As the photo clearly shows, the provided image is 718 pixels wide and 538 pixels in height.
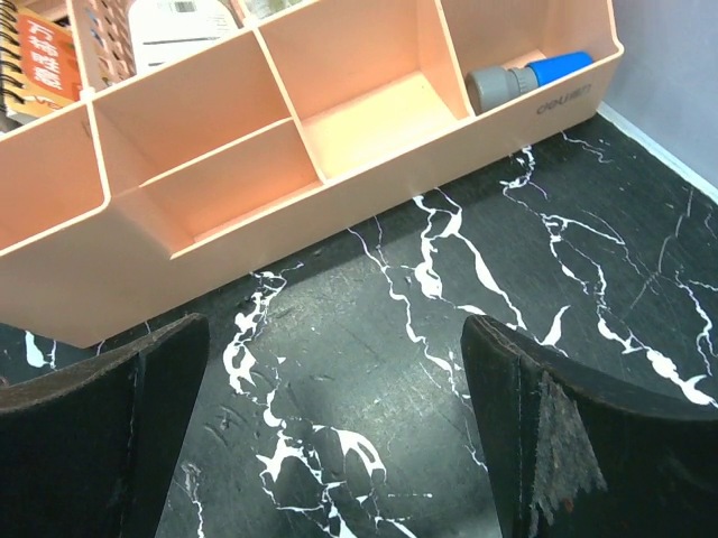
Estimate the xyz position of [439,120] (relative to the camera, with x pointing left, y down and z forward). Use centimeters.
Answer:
(-4.3, -8.2, 23.6)

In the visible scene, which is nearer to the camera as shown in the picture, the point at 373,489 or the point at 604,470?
the point at 604,470

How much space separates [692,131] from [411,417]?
213 mm

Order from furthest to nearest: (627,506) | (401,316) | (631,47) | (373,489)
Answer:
1. (631,47)
2. (401,316)
3. (373,489)
4. (627,506)

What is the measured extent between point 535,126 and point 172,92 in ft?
0.605

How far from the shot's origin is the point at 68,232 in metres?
0.169

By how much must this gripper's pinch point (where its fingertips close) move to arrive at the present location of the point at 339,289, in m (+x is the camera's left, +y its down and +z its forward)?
(0.003, -0.008, 0.084)

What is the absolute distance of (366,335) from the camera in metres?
0.221

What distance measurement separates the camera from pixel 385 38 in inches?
8.85

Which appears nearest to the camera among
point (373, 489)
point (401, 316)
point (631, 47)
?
point (373, 489)

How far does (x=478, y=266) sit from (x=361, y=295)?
0.062m

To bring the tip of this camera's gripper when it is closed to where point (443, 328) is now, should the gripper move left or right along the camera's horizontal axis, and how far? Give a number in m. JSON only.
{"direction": "right", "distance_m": 0.049}

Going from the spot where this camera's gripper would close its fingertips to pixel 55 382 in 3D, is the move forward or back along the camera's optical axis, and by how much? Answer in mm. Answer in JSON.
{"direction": "back", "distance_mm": 65}

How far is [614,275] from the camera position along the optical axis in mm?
213

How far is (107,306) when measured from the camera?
218mm

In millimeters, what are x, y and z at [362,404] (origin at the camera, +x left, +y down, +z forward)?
(-1, 62, 208)

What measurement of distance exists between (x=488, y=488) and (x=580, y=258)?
0.118 metres

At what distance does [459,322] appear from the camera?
0.709 feet

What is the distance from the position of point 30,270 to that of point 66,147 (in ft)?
0.208

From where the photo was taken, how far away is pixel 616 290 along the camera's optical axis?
0.210 meters

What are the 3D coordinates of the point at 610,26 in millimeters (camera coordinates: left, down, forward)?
(-124, -122, 216)

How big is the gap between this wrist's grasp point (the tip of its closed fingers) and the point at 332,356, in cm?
7.4

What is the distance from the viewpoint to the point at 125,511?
3.69 inches

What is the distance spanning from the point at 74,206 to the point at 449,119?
20.5 centimetres

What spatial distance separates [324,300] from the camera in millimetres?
232
